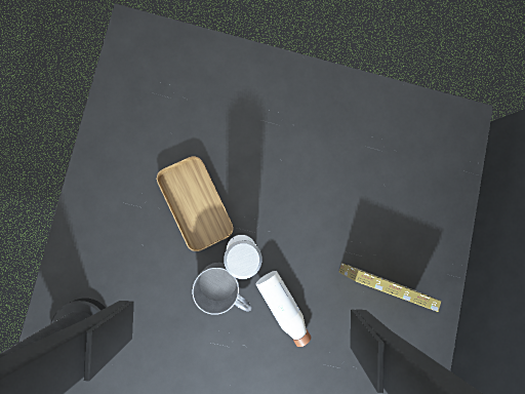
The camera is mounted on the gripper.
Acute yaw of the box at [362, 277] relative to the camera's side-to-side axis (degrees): 21
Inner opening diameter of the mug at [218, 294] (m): 0.070
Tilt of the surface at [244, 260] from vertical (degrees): 90
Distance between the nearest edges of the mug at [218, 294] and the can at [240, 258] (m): 0.008
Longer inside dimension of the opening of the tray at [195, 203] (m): 0.154
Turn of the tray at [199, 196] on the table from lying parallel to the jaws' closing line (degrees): 62
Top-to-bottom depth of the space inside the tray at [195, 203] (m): 0.020
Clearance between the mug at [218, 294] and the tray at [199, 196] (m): 0.030
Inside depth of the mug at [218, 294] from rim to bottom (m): 0.064
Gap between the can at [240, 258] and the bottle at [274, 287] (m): 0.037
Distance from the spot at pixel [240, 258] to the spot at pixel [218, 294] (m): 0.160
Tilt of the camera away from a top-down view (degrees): 6
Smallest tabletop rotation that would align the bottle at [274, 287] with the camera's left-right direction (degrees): 59
